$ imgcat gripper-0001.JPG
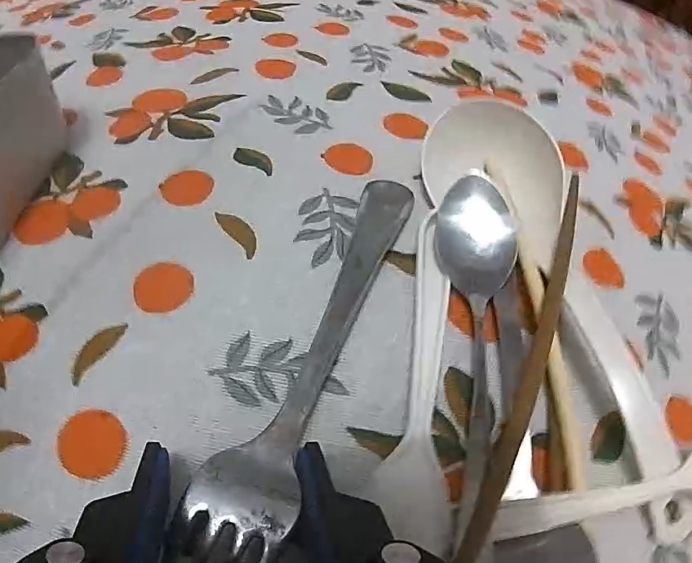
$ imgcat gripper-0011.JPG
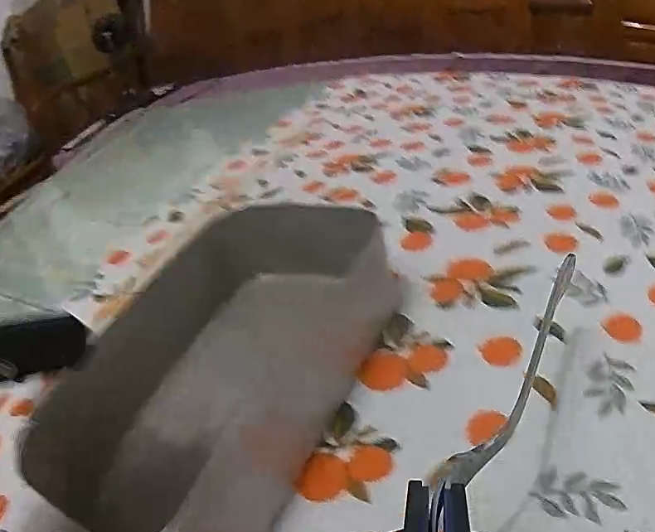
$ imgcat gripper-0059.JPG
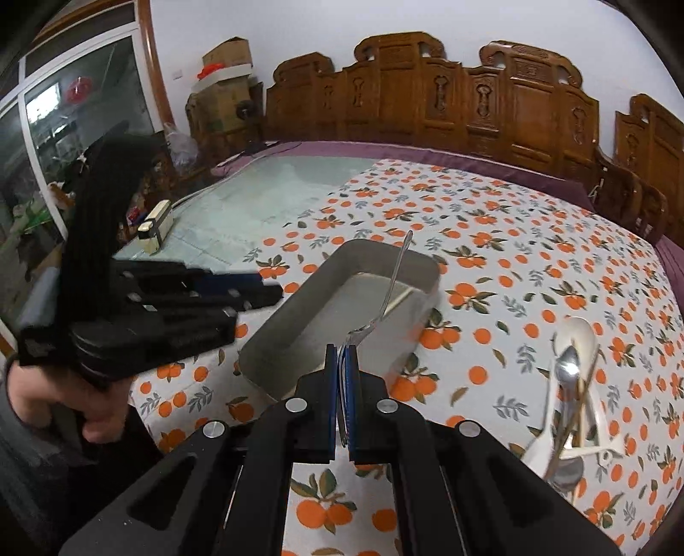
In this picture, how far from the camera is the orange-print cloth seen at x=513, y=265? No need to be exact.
Roughly 32 cm.

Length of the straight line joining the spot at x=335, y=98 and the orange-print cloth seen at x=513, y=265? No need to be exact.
Roughly 152 cm.

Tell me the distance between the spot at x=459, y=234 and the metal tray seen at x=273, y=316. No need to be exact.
Roughly 32 cm.

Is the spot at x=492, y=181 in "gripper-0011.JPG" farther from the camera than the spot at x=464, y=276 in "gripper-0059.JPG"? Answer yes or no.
Yes.

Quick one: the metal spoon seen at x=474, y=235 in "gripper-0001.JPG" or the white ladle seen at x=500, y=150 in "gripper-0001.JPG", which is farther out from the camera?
The white ladle.

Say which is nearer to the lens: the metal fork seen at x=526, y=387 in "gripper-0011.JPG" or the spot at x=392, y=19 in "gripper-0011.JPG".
The metal fork seen at x=526, y=387 in "gripper-0011.JPG".

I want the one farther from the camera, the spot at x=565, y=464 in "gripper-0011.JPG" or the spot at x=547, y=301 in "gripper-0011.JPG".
The spot at x=547, y=301 in "gripper-0011.JPG".

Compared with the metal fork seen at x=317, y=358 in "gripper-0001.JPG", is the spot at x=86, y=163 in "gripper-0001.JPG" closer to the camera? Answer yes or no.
No.

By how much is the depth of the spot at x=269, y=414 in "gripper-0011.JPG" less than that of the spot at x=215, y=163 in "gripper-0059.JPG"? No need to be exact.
136 cm.

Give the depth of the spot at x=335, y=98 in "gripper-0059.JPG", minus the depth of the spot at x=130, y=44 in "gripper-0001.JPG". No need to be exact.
103 cm.

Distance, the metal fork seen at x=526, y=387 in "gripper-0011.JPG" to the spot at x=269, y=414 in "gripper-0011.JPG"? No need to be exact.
Roughly 12 cm.

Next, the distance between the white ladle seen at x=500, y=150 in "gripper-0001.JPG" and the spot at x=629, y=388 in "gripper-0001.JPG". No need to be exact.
Roughly 10 cm.

